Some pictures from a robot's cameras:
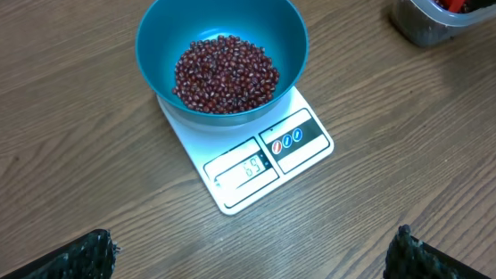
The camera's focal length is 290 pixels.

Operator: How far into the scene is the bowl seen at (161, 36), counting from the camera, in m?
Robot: Approx. 0.315 m.
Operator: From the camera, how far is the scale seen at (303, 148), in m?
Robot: Approx. 0.335 m.
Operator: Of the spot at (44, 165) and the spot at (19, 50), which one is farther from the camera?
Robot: The spot at (19, 50).
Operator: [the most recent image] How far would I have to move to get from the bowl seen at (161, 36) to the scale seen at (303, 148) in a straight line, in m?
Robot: Approx. 0.200 m.
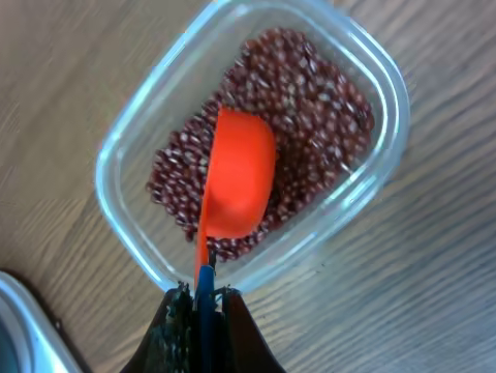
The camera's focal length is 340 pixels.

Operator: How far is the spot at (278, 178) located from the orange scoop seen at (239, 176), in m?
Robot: Approx. 0.064 m.
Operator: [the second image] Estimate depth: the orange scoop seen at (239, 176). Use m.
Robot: Approx. 0.140 m.
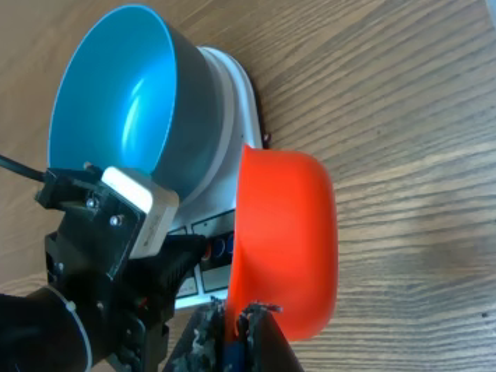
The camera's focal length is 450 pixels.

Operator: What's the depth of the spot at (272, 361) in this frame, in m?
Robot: Approx. 0.070 m.
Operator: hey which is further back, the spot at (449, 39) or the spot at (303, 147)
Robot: The spot at (303, 147).
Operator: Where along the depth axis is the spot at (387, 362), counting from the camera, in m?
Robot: Approx. 0.276 m.
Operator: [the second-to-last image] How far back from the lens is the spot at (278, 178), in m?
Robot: Approx. 0.201 m.
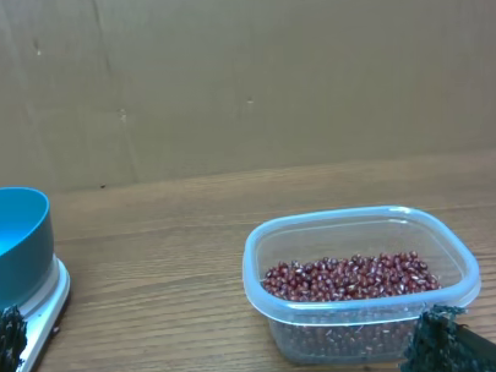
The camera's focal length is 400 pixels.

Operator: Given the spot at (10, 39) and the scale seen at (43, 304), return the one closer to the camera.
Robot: The scale seen at (43, 304).
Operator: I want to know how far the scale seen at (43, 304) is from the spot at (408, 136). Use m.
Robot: Approx. 0.538 m.
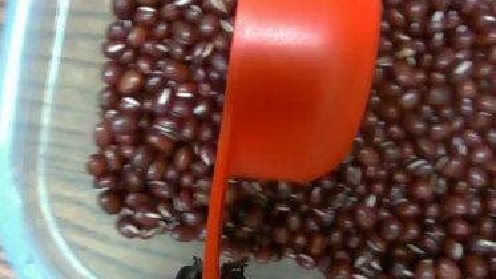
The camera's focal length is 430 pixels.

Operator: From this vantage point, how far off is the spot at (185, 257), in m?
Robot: Approx. 0.167 m.
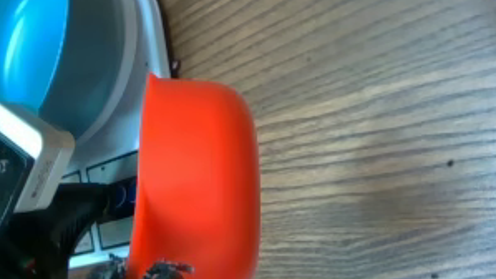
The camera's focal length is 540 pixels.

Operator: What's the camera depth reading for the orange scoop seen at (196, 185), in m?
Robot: Approx. 0.116 m.
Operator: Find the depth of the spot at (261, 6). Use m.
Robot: Approx. 0.331 m.
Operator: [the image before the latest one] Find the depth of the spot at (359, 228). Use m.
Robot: Approx. 0.132 m.
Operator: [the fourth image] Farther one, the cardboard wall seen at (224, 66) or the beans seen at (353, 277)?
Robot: The cardboard wall.
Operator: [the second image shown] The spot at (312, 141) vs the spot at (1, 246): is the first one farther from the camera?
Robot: No.
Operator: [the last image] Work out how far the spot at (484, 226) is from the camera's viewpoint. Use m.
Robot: Approx. 0.259 m.
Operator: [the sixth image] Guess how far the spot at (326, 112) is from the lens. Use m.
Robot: Approx. 0.302 m.
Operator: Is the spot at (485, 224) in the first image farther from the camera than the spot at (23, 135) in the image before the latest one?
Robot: Yes.
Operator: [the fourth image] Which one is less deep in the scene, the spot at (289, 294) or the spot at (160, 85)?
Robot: The spot at (289, 294).
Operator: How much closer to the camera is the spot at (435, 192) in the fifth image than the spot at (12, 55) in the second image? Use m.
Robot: 0.173 m.
